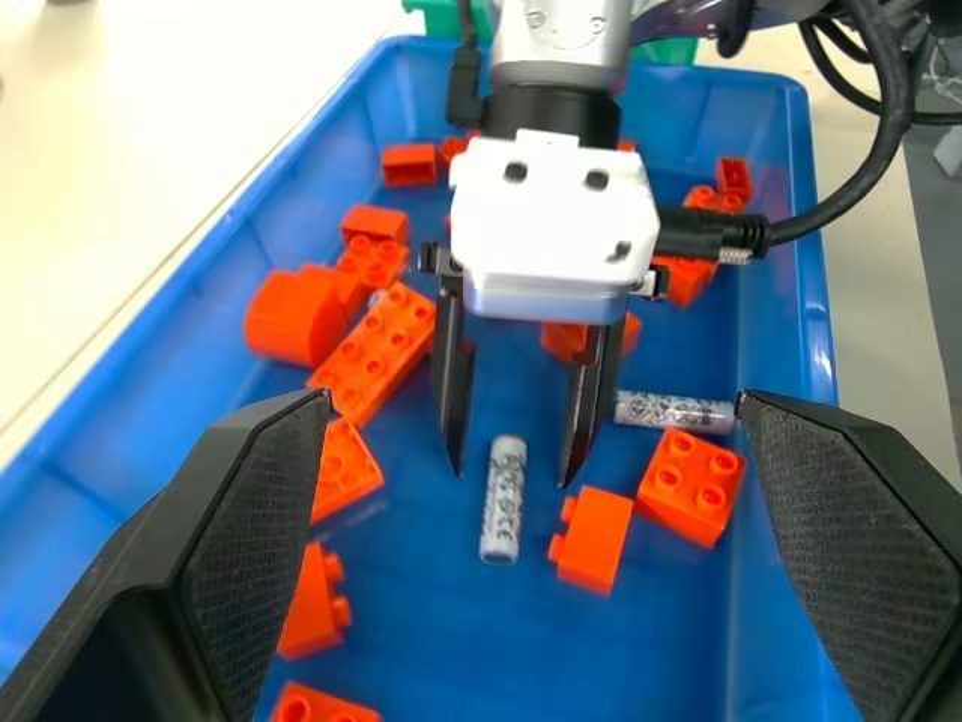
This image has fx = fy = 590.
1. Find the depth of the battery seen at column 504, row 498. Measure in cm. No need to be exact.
Maybe 21 cm.
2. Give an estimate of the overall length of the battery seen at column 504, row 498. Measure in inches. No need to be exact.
It's about 2 in long.
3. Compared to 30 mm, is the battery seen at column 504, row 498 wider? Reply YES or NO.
NO
